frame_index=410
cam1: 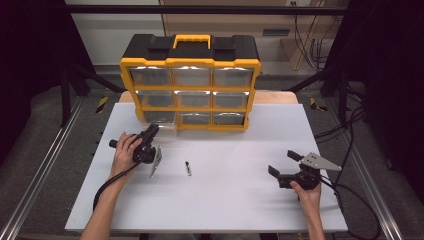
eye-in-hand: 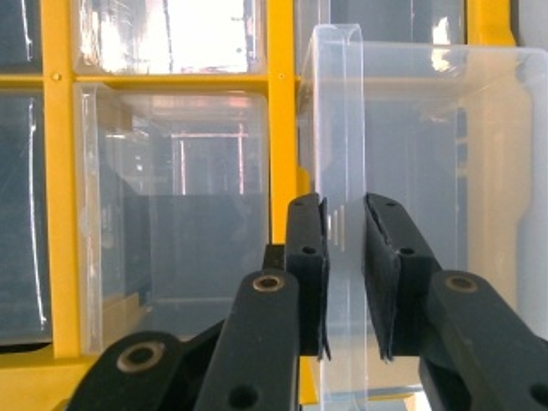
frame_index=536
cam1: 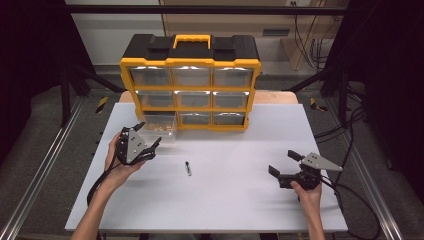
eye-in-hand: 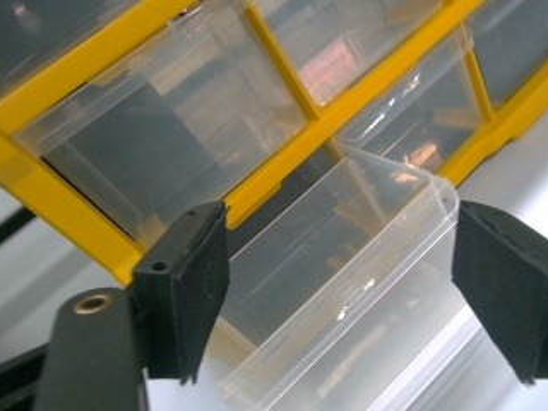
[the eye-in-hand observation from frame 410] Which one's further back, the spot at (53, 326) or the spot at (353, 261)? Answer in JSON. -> {"result": "spot at (53, 326)"}
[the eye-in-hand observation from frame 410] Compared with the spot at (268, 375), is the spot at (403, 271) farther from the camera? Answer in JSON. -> {"result": true}
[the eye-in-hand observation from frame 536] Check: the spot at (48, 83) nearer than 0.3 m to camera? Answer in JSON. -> {"result": true}
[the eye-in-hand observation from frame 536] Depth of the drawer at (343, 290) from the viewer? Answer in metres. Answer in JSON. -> {"result_m": 0.135}
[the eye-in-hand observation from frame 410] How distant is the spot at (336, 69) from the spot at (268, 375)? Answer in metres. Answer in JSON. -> {"result_m": 0.070}
